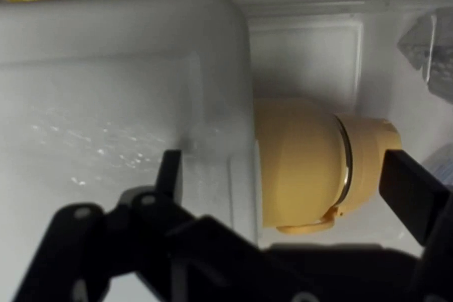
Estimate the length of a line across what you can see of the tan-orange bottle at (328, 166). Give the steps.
True size ≈ 8.3 cm
Opposite edges: (326, 112), (332, 224)
Size in pixels = √((332 − 326)² + (224 − 112)²) = 112 px
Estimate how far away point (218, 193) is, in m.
0.168
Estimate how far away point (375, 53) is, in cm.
30.2
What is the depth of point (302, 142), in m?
0.236
